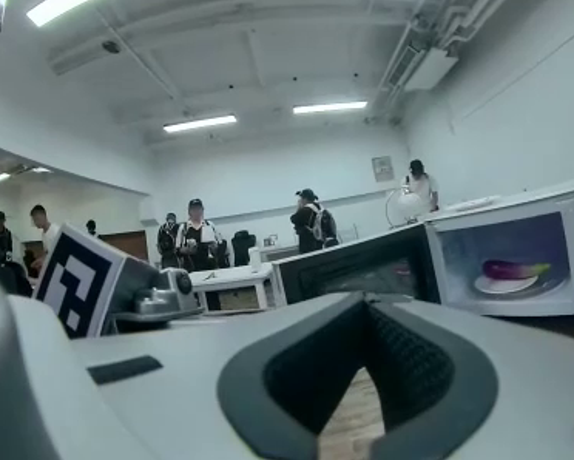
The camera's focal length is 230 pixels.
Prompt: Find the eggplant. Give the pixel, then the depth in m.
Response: (505, 272), 0.39 meters

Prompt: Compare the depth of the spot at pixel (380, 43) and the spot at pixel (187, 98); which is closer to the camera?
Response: The spot at pixel (380, 43)

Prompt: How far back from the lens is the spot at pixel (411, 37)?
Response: 1.94 meters

